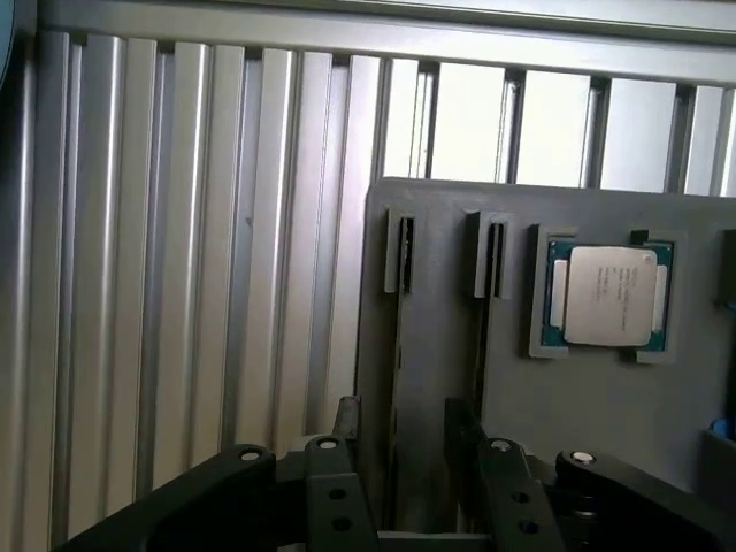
**Question:** Locate any ram with one point.
**Answer:** (x=405, y=255)

**Question:** Point to the ribbed tabletop.
**Answer:** (x=174, y=289)

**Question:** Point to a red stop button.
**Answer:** no red stop button visible

**Question:** What depth would a depth sensor at the camera report for the CPU?
**Answer:** 0.191 m

